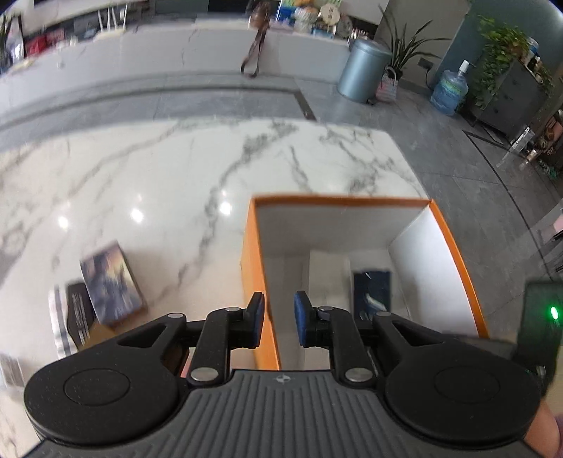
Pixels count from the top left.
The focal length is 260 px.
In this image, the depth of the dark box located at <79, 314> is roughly 21.4 centimetres.
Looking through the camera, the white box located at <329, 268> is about 30.6 centimetres away.
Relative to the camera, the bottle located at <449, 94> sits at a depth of 158.0 centimetres.
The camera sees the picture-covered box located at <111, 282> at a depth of 23.8 centimetres.
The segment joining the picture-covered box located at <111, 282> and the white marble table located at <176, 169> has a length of 19.7 centimetres.
